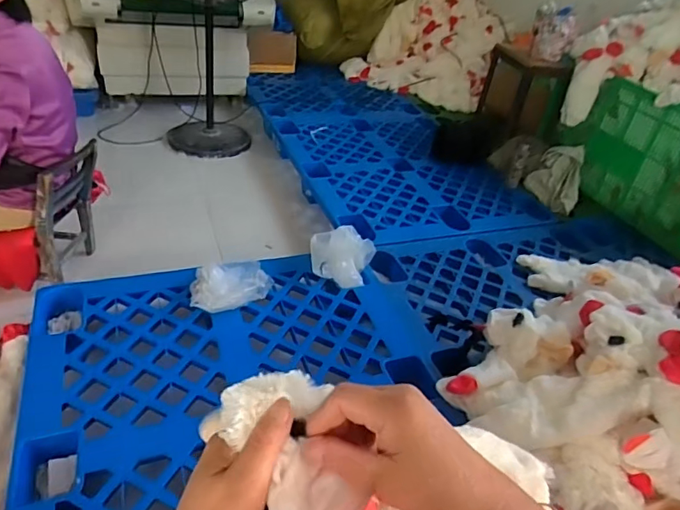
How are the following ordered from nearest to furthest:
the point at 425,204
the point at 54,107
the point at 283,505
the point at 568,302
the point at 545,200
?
the point at 283,505 → the point at 54,107 → the point at 568,302 → the point at 425,204 → the point at 545,200

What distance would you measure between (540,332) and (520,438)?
12.97 inches

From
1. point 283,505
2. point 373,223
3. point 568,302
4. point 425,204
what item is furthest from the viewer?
point 425,204

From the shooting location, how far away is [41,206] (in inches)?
56.43

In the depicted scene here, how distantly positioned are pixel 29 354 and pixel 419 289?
1.150 meters

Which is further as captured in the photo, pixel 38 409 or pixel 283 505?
pixel 38 409

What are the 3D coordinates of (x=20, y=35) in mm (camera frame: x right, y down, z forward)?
(-835, -574, 1306)

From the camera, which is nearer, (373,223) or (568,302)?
(568,302)

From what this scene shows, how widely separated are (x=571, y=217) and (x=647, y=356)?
1405 mm

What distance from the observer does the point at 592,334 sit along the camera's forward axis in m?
1.280

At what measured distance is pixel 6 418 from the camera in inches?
47.47

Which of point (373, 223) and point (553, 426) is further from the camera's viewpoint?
point (373, 223)

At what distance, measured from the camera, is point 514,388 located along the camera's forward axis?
1.236m

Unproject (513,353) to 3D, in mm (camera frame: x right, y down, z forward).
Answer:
(469, 266, 1338)

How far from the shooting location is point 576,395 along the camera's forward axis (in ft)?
3.657

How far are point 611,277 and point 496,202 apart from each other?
34.95 inches

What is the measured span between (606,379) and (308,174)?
157.1 cm

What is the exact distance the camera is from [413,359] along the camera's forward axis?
1394 mm

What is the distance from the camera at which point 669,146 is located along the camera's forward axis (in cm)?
244.4

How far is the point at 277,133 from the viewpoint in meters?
2.801

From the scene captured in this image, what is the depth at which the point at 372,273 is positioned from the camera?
173.9 centimetres

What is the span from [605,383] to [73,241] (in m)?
1.660

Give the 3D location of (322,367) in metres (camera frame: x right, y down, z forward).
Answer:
(-0.046, 0.299, 1.326)
